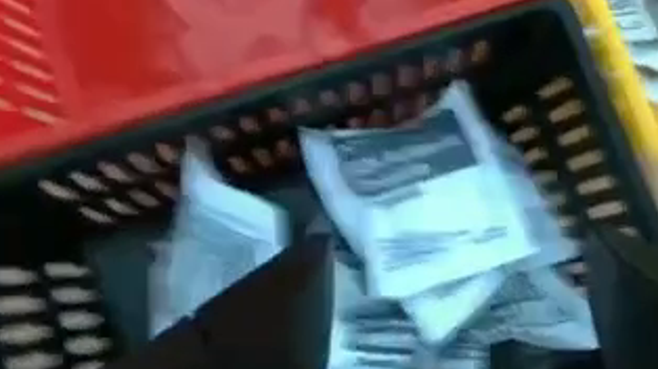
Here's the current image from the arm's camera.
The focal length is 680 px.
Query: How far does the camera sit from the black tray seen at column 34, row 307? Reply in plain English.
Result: Somewhere near 17.1 cm.
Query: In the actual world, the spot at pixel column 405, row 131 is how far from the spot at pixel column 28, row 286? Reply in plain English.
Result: Roughly 10.1 cm.
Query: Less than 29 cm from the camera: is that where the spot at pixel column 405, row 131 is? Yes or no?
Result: Yes.
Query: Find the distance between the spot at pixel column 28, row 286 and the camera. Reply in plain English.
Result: Its depth is about 17.1 cm.
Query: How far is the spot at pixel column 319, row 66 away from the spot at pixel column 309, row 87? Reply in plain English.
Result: About 0.6 cm, straight-line.
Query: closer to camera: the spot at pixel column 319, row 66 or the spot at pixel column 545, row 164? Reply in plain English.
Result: The spot at pixel column 319, row 66 is the nearer one.
